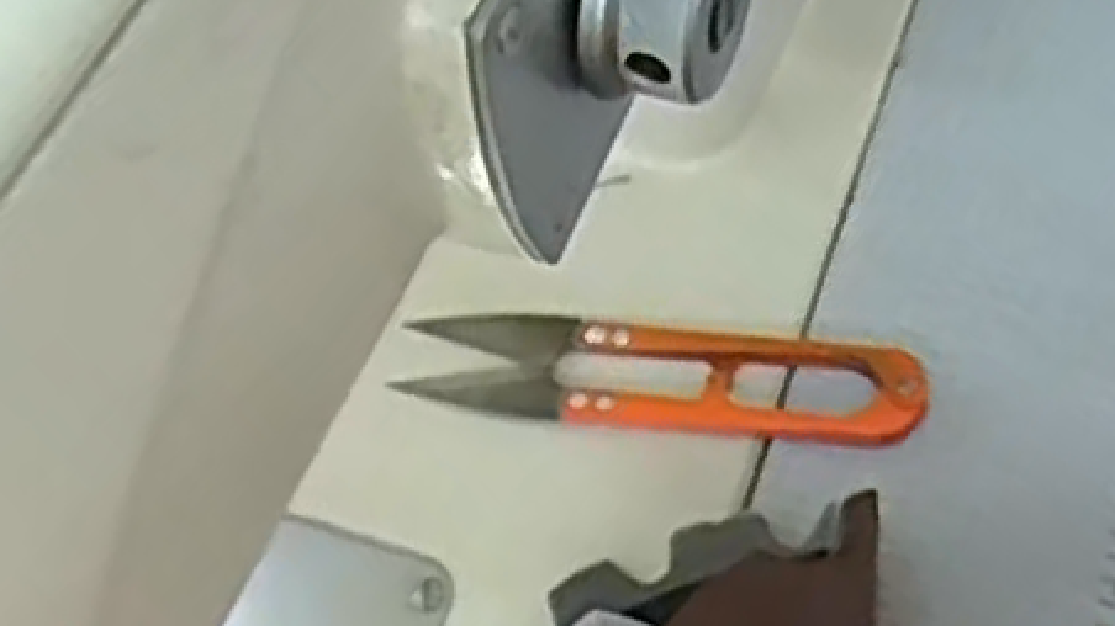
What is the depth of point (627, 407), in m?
0.359
